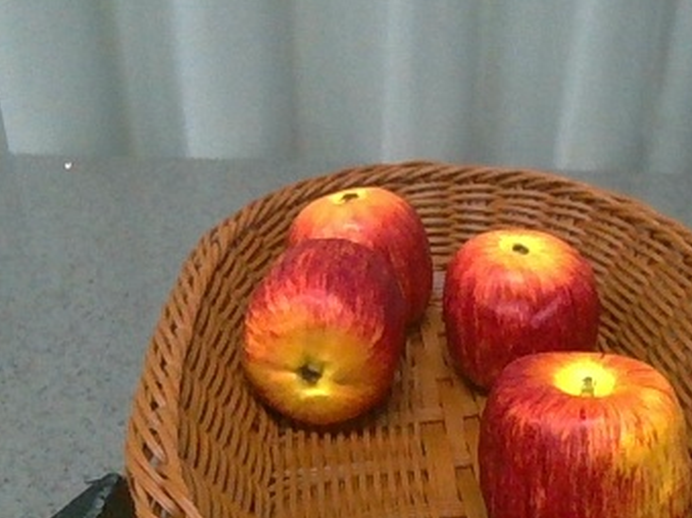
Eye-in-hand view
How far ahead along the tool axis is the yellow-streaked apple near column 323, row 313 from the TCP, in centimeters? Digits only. 18.8
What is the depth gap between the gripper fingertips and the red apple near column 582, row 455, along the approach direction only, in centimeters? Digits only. 10.7
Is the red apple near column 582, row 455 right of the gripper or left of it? right
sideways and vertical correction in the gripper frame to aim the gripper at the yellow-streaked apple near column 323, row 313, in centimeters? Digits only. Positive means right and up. -3.3, -8.2
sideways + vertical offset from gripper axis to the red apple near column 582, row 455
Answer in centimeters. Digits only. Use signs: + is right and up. 4.7, -8.4
